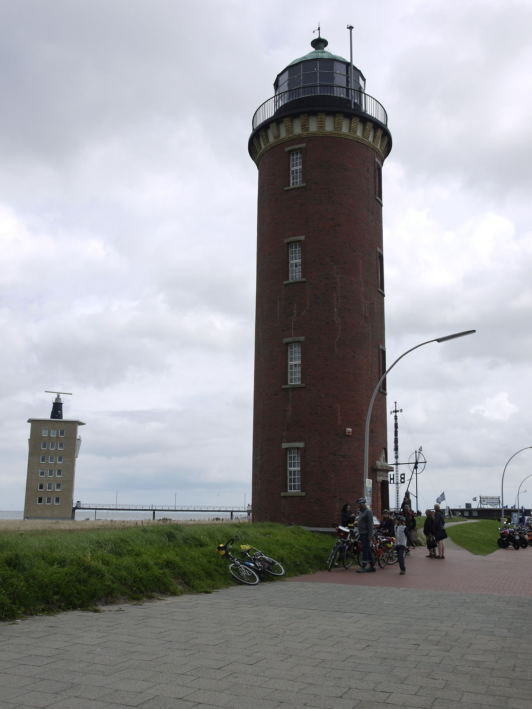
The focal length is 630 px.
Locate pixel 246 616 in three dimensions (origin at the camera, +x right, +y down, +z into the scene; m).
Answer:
(-0.30, 4.10, 9.91)

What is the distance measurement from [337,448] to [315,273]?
7562 mm

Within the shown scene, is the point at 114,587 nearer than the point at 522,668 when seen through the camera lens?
No

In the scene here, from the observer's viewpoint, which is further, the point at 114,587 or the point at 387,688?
the point at 114,587

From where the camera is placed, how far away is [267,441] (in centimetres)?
2716

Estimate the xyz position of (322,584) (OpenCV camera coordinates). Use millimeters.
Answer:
(1272, 5209, 14312)

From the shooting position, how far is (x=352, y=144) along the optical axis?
96.2 ft

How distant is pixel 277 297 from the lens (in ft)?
91.9

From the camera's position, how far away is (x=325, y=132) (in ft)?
94.9

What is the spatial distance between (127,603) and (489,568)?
42.7ft

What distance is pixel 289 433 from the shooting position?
87.2 ft

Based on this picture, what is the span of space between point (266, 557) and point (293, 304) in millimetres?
14274

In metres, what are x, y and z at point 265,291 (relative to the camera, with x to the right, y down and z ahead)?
(-0.04, -2.87, 28.72)

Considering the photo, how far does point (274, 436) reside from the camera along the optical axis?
27.0m

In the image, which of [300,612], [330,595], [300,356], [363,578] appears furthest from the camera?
[300,356]

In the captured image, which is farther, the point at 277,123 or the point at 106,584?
the point at 277,123

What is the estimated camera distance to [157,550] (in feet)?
44.4

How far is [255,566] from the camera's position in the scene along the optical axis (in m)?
14.6

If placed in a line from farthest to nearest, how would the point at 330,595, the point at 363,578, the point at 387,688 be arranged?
the point at 363,578
the point at 330,595
the point at 387,688

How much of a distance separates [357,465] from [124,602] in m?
16.2

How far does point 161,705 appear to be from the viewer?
17.9 ft

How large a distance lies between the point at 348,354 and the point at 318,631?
1867 cm

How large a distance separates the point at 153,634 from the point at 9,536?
21.4 ft
